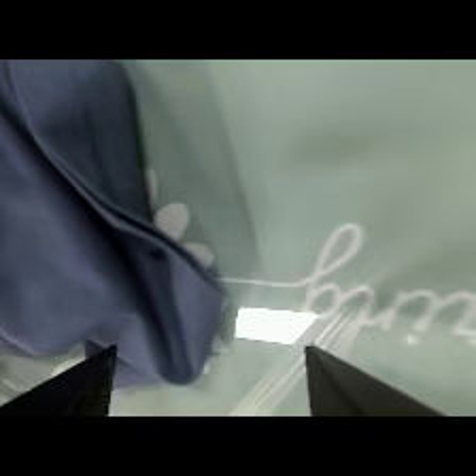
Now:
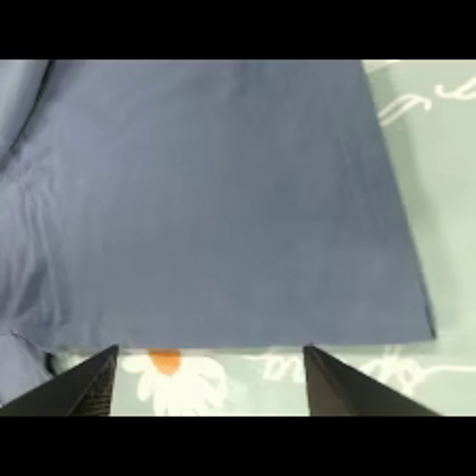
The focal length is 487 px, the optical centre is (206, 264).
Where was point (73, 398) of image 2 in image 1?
on the gripper
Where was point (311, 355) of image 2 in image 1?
on the gripper
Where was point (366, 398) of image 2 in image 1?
on the gripper
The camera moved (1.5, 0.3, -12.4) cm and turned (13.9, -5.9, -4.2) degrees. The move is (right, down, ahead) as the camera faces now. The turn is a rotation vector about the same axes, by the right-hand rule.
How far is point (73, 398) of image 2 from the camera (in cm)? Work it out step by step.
Same point in image 1: it moves with the camera, so can't triangulate
Estimated depth ~ 14.5 cm
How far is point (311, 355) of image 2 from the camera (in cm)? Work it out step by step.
Same point in image 1: it moves with the camera, so can't triangulate
Estimated depth ~ 18.6 cm
